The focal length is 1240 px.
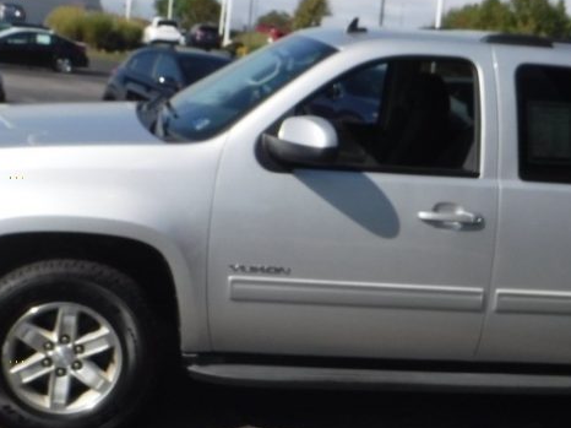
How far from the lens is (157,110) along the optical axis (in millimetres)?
6085

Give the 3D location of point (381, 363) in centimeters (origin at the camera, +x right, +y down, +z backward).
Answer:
(43, 66, -548)

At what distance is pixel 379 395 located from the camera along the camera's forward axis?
6.38 m

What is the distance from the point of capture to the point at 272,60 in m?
5.98

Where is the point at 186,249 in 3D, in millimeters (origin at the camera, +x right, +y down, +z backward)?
(-408, 147, -5182)

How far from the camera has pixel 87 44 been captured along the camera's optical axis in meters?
54.9

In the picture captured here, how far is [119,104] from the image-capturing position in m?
6.49

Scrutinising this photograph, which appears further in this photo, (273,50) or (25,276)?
(273,50)

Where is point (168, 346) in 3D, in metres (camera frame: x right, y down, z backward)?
(-0.50, 0.57, -5.38)

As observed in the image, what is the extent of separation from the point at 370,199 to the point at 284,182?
1.24 ft

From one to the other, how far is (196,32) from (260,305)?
2414 inches

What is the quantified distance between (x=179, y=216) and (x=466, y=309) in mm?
1322

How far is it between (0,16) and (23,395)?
124ft

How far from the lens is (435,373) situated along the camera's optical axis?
5.52 metres

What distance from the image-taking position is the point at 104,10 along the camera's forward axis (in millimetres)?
57074

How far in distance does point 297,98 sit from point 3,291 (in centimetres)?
147

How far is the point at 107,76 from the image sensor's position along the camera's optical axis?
130 feet

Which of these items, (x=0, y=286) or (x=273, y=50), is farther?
(x=273, y=50)

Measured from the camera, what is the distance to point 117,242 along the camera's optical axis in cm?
528

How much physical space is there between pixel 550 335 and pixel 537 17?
50.8m
